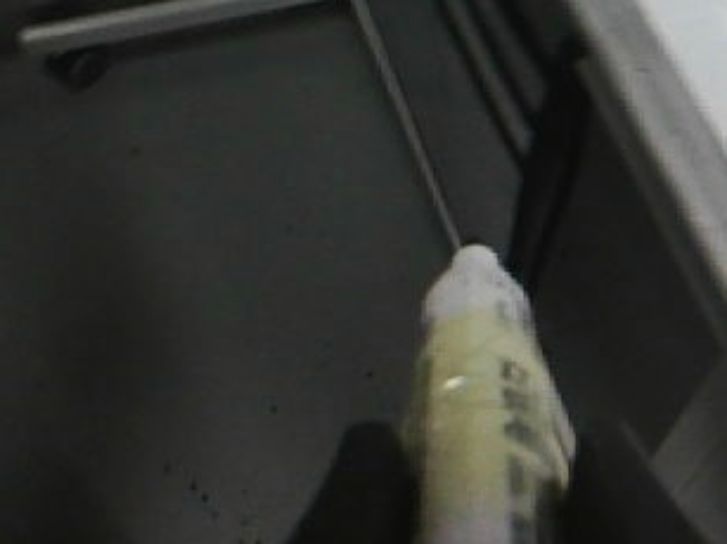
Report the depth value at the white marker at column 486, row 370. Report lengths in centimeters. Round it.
The depth is 12cm.
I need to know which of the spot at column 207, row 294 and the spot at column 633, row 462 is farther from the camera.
The spot at column 207, row 294 is further away.
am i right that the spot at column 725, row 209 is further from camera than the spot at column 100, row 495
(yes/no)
no
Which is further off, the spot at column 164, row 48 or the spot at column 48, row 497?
The spot at column 164, row 48, it's more distant.
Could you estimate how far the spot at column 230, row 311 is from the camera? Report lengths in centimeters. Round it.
Close to 126cm.
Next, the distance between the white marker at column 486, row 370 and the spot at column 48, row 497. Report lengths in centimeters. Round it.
That's roughly 112cm.
